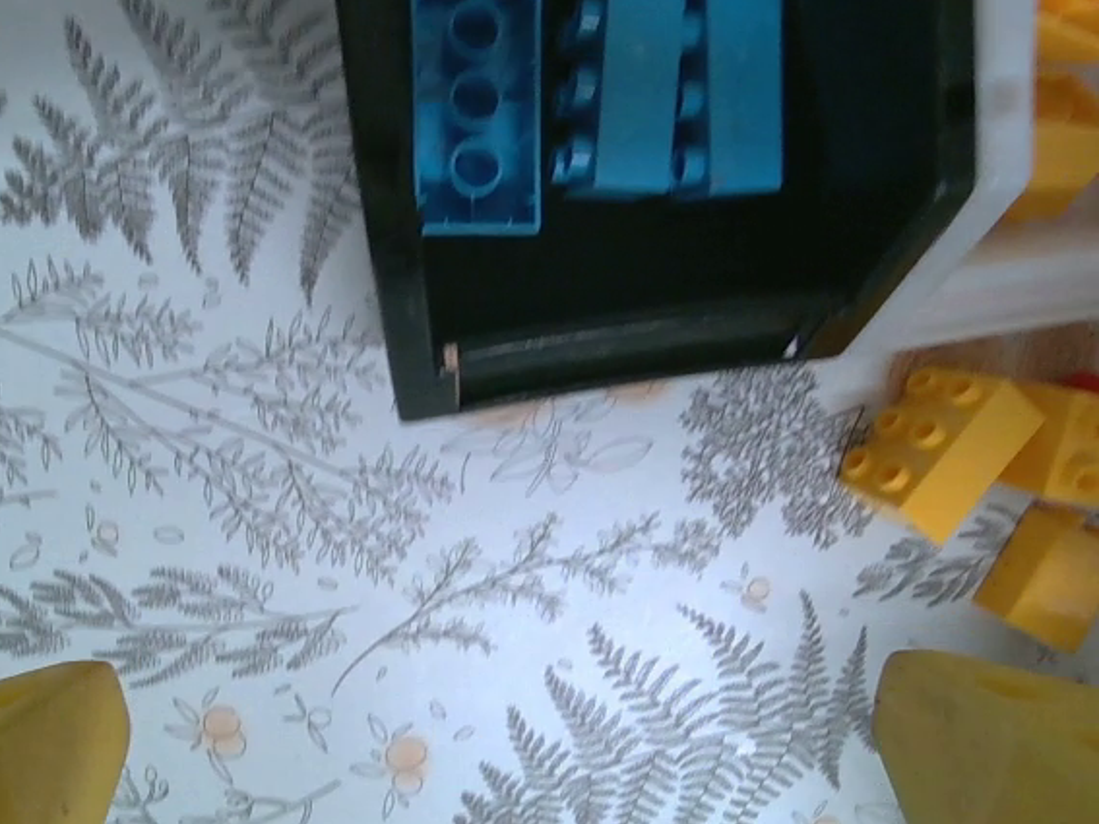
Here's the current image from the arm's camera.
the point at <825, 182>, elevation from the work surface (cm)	4.1
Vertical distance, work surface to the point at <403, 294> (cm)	7.0
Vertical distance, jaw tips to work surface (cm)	13.3
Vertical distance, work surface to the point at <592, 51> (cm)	2.9
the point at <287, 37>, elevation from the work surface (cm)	0.0
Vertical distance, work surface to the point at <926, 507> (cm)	3.2
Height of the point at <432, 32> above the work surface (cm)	2.4
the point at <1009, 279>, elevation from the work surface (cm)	4.4
